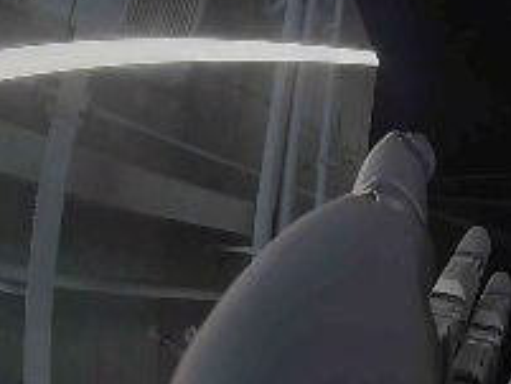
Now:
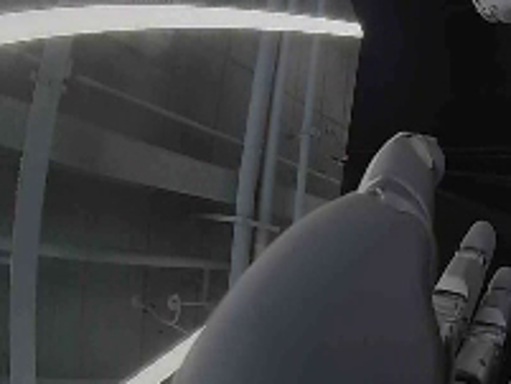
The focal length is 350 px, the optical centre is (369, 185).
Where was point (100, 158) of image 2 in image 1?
[116, 191]
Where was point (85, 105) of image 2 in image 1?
[101, 138]
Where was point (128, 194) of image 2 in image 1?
[145, 226]
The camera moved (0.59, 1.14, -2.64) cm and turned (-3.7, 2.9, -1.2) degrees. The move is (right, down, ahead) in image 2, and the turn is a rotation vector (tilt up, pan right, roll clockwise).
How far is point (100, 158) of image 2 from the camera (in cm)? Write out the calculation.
Match in image 1: (116, 191)
Lens distortion: too large to triangulate
Depth ≈ 162.8 cm
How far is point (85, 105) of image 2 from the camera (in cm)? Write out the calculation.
Match in image 1: (101, 138)
Lens distortion: too large to triangulate
Depth ≈ 163.7 cm
